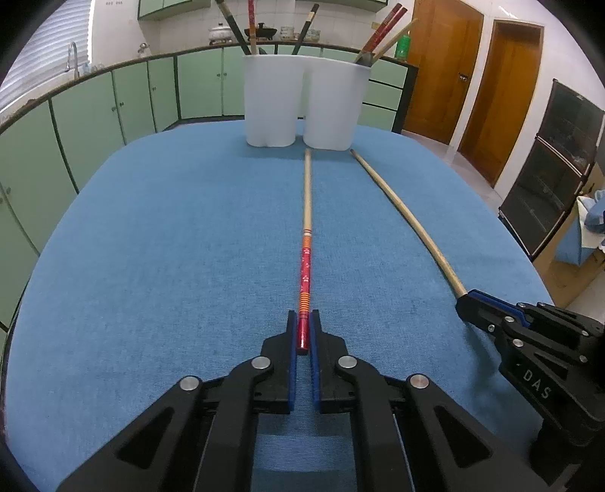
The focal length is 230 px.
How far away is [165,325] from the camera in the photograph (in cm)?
11.4

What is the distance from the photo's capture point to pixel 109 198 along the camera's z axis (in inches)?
7.26

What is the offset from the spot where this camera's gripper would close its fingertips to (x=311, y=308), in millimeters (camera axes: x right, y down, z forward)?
(6, -5, 3)

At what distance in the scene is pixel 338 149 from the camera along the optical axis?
0.913 feet

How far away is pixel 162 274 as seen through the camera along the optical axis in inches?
5.34

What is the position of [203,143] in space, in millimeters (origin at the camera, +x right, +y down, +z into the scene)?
(-134, -156, 270)

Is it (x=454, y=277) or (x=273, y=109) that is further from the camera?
(x=273, y=109)

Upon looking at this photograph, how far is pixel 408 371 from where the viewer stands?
11.1 cm

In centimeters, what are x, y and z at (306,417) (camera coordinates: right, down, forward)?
(0.2, 7.7, 9.3)

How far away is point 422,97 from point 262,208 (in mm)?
2739

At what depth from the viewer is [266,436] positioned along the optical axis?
85 mm

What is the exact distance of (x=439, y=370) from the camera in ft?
0.364

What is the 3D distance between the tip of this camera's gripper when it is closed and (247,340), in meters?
0.034

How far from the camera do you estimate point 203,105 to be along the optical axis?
1649 mm

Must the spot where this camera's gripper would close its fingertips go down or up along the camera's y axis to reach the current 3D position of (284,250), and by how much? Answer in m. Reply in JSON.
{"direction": "up", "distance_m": 0.040}

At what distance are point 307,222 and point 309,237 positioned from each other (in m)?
0.015

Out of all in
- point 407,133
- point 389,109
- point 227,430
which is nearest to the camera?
point 227,430

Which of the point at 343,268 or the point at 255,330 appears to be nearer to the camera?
the point at 255,330

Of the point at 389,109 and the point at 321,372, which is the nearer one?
the point at 321,372

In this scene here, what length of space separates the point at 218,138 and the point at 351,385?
0.328 metres

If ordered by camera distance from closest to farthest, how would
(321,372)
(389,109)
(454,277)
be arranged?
(321,372) → (454,277) → (389,109)

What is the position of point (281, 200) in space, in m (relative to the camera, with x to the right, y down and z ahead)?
(-0.018, -0.049, 0.195)

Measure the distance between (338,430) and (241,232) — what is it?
142 millimetres

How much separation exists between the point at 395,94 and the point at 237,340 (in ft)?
7.066

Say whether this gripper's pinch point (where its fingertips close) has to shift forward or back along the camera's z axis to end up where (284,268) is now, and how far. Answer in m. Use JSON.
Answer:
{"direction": "forward", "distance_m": 0.020}

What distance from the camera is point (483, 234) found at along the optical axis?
20.6 centimetres

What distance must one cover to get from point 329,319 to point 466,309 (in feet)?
0.331
